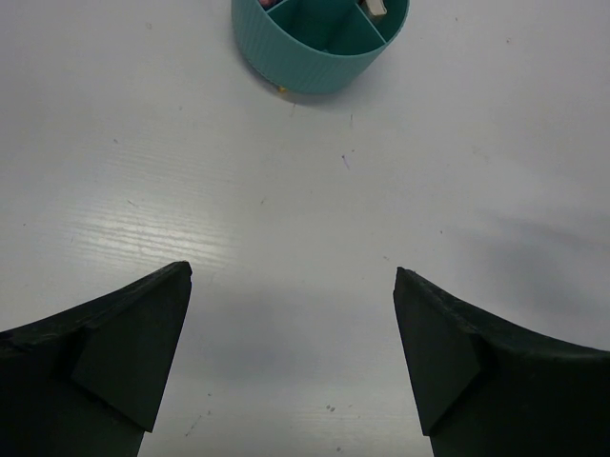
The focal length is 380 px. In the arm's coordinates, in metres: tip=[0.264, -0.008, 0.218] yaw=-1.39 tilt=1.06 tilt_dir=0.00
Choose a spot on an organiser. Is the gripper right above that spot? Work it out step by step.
Organiser: at (319, 57)
Spot straight below the gripper: (227, 281)
Offset right in the picture ~ 0.054 m
Offset up in the picture ~ 0.176 m
Picture right, in the arm's axes = (cos(yaw), sin(yaw)) = (cos(-1.39), sin(-1.39)) = (0.180, -0.984)
Picture up, in the arm's axes = (-sin(yaw), cos(yaw)) = (0.984, 0.180)
Move = offset right * picture right + offset up * picture up = 0.054 * (0.180, -0.984) + 0.176 * (0.984, 0.180) = (0.183, -0.021) m
Goal = tip + move = (0.264, -0.008) + (0.183, -0.021) = (0.447, -0.029) m
Distance to move = sqrt(0.183**2 + (-0.021)**2) = 0.184 m
Lined up (within 0.02 m)? 0.184 >= 0.02, so no
